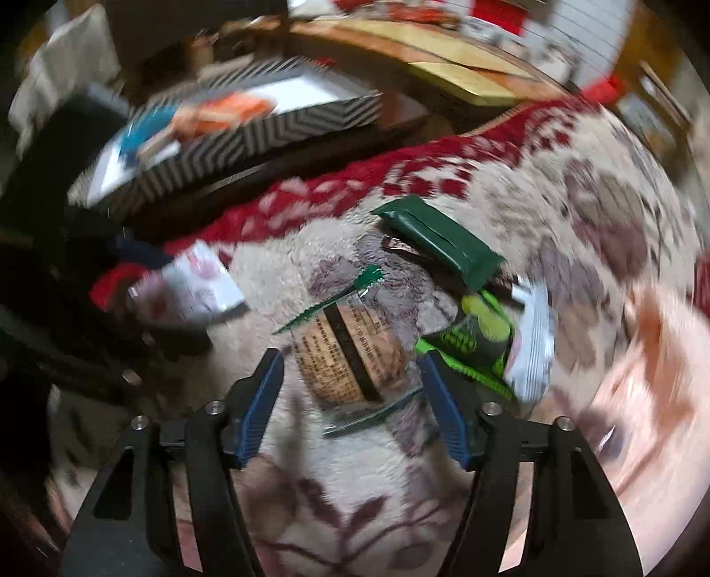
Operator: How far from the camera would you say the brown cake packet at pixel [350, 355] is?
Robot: 12.4 cm
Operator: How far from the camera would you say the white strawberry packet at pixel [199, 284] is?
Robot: 16.0 cm
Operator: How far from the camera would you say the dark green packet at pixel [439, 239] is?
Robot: 17.2 cm
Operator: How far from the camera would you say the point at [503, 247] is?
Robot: 20.2 cm
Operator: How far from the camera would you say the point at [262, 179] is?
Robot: 22.2 cm
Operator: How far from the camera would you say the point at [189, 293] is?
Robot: 15.5 cm
